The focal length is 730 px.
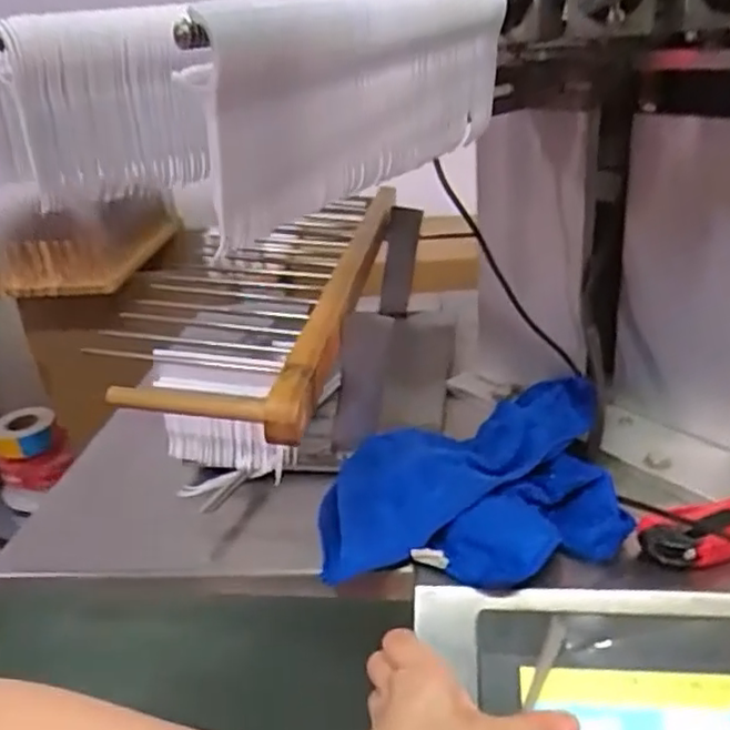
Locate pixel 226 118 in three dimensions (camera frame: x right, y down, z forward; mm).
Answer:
(-40, -72, 213)

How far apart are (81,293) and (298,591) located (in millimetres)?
1168

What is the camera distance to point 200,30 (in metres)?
0.201

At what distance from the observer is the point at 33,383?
1.902 metres

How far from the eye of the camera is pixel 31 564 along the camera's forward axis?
1.640 ft

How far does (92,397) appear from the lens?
1.810 m

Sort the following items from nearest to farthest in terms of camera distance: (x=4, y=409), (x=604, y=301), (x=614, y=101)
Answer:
(x=614, y=101)
(x=604, y=301)
(x=4, y=409)

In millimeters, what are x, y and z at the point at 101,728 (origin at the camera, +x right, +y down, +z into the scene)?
(-112, 154, 309)

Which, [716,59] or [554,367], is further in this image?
[554,367]

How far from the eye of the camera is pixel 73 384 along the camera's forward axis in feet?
5.841

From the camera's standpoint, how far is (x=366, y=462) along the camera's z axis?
517 millimetres

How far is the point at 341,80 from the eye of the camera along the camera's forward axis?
0.848ft

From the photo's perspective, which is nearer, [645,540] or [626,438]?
[645,540]

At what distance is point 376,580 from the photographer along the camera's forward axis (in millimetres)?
450

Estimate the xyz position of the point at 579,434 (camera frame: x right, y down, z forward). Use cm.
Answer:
(15.0, 4.8, 51.0)

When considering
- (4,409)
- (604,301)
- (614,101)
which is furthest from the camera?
(4,409)

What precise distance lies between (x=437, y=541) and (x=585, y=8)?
303 millimetres

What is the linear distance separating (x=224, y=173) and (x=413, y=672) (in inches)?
11.19

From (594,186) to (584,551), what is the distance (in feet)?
0.825

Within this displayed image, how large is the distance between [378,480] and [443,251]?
3.363 ft

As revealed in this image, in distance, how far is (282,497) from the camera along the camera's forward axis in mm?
544

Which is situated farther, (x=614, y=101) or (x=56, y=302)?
(x=56, y=302)

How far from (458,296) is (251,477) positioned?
0.372 metres
